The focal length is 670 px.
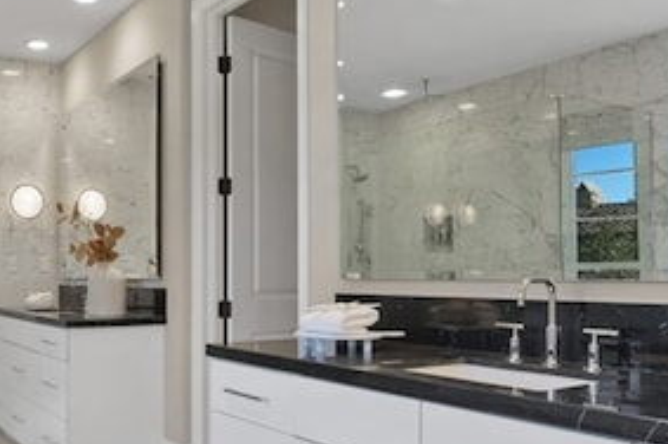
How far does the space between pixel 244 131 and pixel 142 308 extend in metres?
1.15

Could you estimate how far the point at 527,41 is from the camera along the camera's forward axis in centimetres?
204

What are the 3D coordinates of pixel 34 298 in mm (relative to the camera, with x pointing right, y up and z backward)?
(-2008, -507, -4175)

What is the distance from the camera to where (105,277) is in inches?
138

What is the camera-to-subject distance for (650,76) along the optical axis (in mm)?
1817

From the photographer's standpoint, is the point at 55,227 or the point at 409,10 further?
the point at 55,227

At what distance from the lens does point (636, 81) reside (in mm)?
1842

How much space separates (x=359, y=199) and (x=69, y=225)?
9.28ft

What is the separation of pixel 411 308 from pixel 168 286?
158 centimetres

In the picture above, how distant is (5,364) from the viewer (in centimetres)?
379

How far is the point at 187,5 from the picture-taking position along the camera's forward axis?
11.1 ft

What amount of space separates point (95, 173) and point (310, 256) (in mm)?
2217

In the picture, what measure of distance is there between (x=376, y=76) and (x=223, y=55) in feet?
3.97

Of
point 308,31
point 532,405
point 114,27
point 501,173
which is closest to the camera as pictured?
point 532,405

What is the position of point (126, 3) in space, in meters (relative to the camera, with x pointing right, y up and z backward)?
(-1.21, 1.26, -3.82)

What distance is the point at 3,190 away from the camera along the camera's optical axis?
446 centimetres

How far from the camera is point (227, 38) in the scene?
10.9 feet

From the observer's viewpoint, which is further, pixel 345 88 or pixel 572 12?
pixel 345 88

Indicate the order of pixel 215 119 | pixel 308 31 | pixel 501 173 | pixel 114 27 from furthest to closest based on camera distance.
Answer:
1. pixel 114 27
2. pixel 215 119
3. pixel 308 31
4. pixel 501 173

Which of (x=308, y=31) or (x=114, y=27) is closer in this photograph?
(x=308, y=31)

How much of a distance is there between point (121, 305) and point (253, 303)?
78cm

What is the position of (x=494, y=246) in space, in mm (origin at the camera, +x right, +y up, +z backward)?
(433, -79, -2082)

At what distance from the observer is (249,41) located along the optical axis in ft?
11.2
